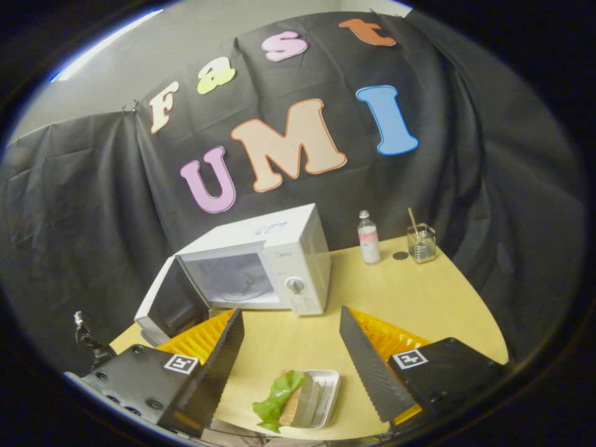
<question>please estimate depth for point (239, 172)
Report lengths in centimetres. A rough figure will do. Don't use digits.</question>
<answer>seventy-four centimetres</answer>
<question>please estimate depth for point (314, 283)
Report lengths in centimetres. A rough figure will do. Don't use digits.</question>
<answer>forty-three centimetres</answer>
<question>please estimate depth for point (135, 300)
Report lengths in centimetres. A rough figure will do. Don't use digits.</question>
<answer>seventy-three centimetres</answer>
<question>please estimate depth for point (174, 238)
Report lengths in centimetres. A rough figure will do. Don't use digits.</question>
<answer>ninety-seven centimetres</answer>
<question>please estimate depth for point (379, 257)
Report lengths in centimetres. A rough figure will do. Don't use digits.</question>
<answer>sixty-four centimetres</answer>
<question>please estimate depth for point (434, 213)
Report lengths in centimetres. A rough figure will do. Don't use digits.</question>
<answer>sixty-seven centimetres</answer>
